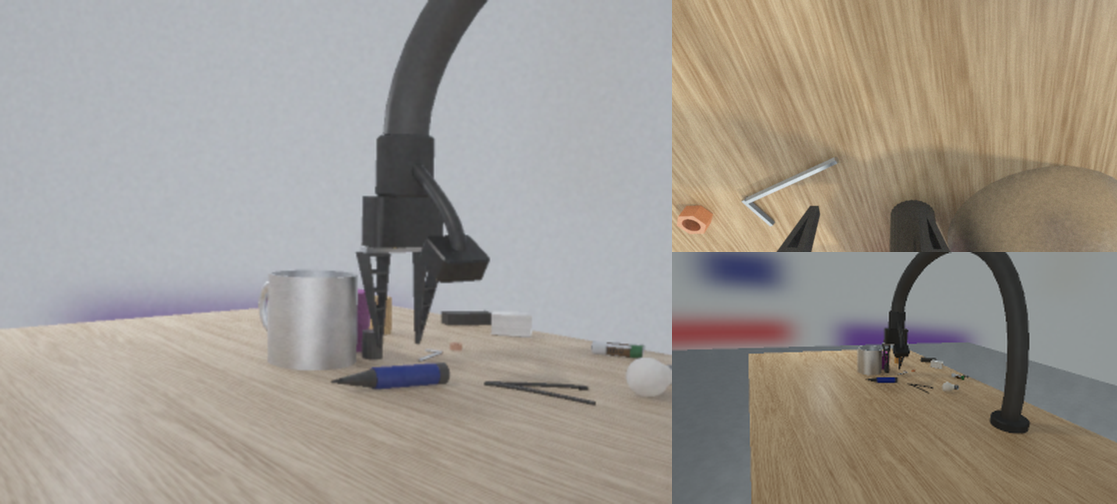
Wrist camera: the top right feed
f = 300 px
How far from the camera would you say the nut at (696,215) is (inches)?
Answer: Estimated at 5.5 in.
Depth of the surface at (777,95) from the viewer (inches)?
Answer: Maybe 4.4 in.
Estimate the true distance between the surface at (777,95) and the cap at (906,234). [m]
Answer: I'd say 0.076 m.
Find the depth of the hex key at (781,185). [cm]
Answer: 13.2 cm or so.
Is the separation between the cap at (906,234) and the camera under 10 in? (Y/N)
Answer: Y.
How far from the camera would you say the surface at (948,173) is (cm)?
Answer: 13.1 cm from the camera.
